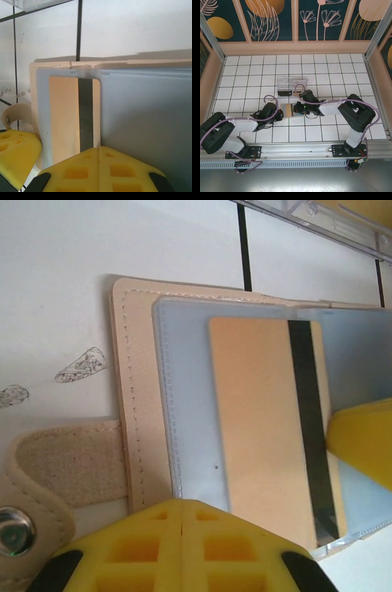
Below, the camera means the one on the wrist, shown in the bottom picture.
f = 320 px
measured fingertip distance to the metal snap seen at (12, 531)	1.9in
